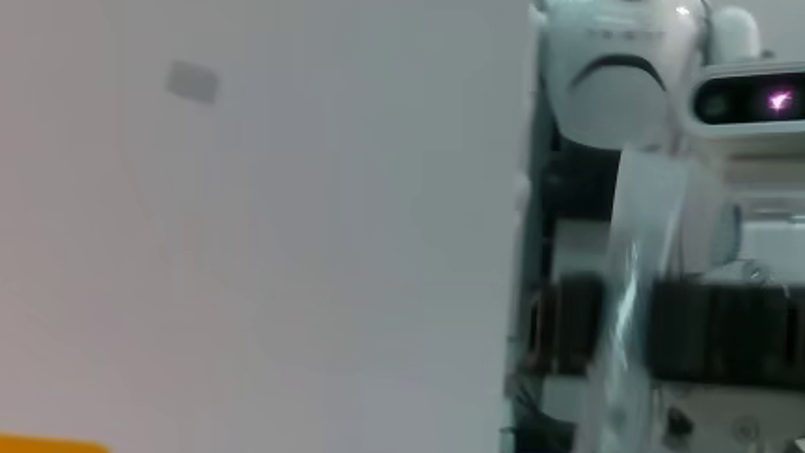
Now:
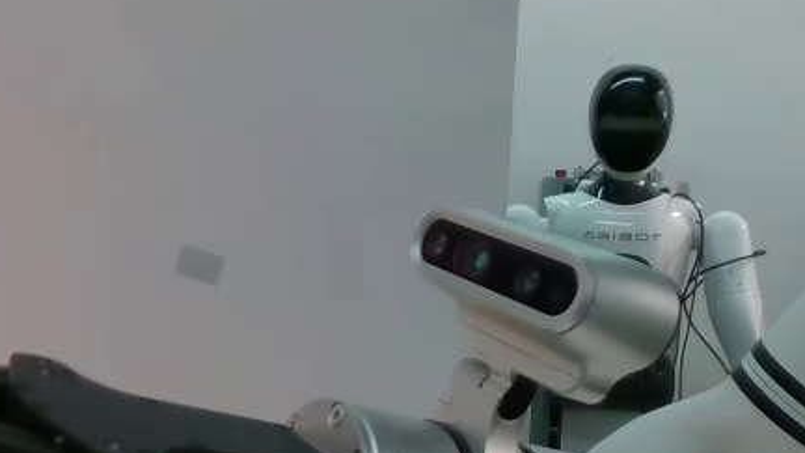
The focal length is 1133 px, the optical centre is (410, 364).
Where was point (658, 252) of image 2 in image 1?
[662, 52]
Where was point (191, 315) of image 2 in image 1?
[190, 142]
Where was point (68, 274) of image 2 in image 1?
[55, 94]
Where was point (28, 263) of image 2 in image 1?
[11, 81]
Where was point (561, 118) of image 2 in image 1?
out of view
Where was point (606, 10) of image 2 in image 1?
out of view
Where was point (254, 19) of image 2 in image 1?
out of view
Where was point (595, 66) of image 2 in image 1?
out of view
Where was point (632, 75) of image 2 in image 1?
out of view
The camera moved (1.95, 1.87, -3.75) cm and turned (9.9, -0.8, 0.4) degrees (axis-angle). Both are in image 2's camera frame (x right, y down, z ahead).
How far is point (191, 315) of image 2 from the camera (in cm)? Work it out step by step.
Match in image 1: (190, 142)
Lens distortion: small
Without the rotation = (190, 142) rotated by (-9.9, 0.8, -0.4) degrees = (209, 342)
Parallax in y = 342 - 315 = 27 px
Pixels from centre = 342 - 364 = -22 px
Depth = (focal length * move down - pixels from centre * move ahead) / parallax = (1133 * 1.87 - (-22) * (-3.75)) / 27 = (2118.71 - 82.5) / 27 = 2036.21 / 27 = 75.4 cm
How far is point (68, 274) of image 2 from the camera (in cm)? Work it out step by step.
Match in image 1: (55, 94)
Lens distortion: small
Without the rotation = (55, 94) rotated by (-9.9, 0.8, -0.4) degrees = (80, 298)
Parallax in y = 298 - 274 = 24 px
Pixels from centre = 298 - 364 = -66 px
Depth = (focal length * move down - pixels from centre * move ahead) / parallax = (1133 * 1.87 - (-66) * (-3.75)) / 24 = (2118.71 - 247.5) / 24 = 1871.21 / 24 = 78.0 cm
